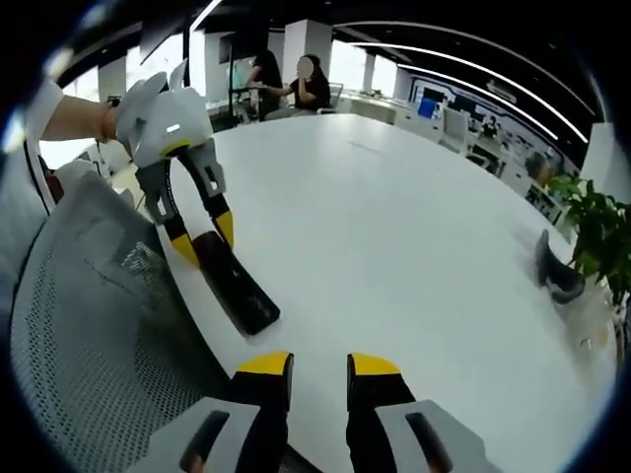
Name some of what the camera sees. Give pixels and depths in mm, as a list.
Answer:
- remote control (235, 286): 192 mm

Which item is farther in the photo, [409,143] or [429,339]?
[409,143]

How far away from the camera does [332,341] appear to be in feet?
0.573

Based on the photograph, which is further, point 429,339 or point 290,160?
point 290,160

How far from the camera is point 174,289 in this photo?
0.194 metres

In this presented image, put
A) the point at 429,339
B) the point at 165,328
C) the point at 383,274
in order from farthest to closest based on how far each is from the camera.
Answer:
the point at 383,274 > the point at 429,339 > the point at 165,328

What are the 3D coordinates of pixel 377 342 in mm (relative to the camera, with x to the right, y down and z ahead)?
(56, 84, 176)

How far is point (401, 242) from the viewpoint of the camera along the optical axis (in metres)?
0.271

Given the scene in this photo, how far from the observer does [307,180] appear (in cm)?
37.0

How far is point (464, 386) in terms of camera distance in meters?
0.136

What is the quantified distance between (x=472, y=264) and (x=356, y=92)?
206.36 inches

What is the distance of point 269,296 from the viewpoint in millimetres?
203

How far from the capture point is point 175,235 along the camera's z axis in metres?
0.181

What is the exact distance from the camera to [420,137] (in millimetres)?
847

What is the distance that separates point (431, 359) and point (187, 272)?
280mm

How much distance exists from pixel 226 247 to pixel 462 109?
5.472 meters

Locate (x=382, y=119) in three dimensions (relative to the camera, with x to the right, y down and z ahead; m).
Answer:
(0.910, -1.856, 2.368)

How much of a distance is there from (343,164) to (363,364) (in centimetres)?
43.9
